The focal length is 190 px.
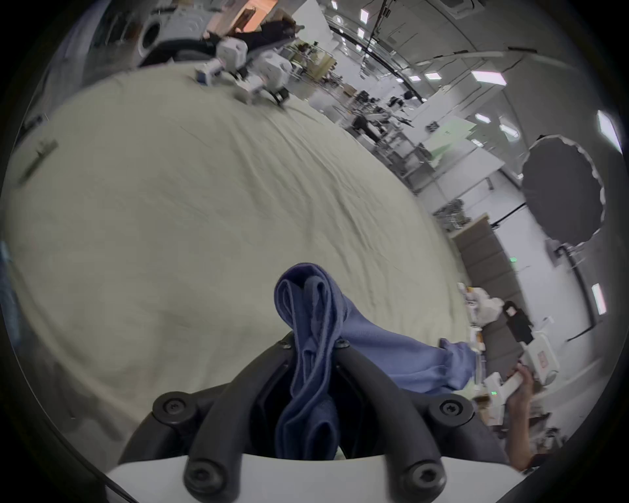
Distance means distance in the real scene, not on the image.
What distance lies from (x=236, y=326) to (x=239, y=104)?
1.566 feet

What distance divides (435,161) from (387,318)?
13.202 feet

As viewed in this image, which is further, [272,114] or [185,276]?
[272,114]

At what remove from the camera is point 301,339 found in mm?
87

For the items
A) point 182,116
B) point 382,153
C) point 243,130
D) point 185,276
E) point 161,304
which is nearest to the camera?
point 161,304

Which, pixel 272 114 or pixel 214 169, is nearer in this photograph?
pixel 214 169

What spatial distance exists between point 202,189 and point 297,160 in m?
0.22

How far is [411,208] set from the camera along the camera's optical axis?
0.76 m

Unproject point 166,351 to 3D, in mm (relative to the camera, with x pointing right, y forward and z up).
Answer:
(-118, 103, -79)

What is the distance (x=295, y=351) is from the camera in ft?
0.27

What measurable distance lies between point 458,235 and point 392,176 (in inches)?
33.82

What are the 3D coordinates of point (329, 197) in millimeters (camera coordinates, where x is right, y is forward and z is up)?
(28, 348, 106)

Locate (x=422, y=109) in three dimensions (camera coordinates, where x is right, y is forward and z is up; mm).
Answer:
(3127, 3731, 4162)

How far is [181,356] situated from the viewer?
0.11m

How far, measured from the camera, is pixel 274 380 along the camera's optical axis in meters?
0.06

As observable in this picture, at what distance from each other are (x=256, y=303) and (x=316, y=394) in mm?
118

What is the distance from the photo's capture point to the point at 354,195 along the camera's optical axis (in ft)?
1.41

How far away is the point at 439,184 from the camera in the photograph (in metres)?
2.79

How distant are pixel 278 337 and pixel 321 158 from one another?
40.8 cm

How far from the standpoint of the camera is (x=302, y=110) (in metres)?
0.57

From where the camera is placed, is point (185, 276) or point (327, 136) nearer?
point (185, 276)

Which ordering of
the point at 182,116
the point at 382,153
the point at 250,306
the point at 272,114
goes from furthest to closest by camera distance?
the point at 382,153 → the point at 272,114 → the point at 182,116 → the point at 250,306

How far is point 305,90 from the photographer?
311.4cm
